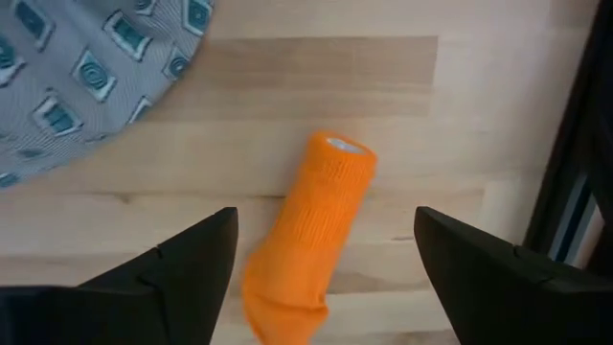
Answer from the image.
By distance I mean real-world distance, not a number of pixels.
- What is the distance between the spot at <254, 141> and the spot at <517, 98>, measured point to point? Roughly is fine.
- approx. 156 mm
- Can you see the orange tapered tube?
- yes
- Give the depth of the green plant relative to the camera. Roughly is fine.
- no green plant visible
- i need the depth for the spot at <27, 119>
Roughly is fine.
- approx. 147 mm
